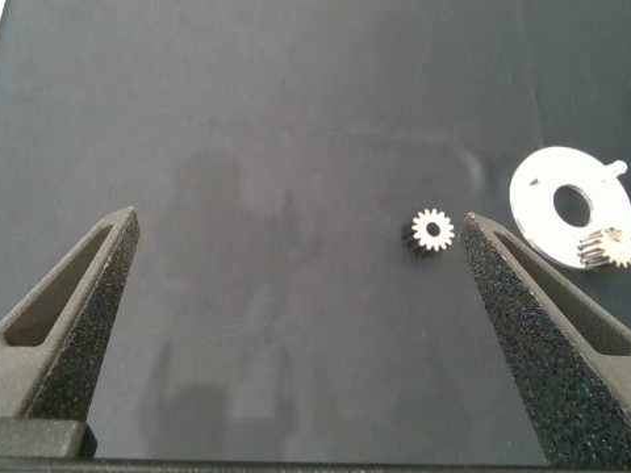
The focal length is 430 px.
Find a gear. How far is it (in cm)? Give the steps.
Location: (429, 235)
Endpoints: (413, 248), (447, 217)
Span in pixels = √((447 − 413)² + (248 − 217)²) = 46 px
Actual span ≈ 4.6 cm
Depth = focal length × actual span / span in pixels = 430 × 4.6 / 46 = 43.0 cm
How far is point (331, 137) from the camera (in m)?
0.453
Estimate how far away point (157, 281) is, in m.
0.387
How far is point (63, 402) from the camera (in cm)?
7.7
